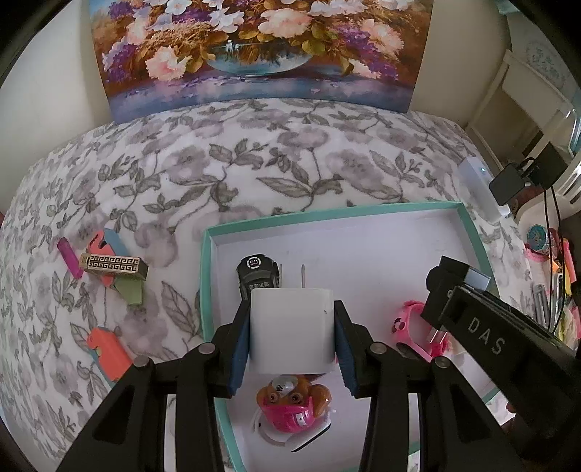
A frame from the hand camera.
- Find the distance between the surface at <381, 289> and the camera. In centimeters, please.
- 19.3 centimeters
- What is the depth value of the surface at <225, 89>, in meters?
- 0.298 meters
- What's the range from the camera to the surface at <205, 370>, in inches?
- 2.5 inches
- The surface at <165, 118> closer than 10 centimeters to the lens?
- No
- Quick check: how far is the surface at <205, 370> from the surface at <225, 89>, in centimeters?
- 40.1 centimeters
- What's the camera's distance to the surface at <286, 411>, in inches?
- 4.1 inches
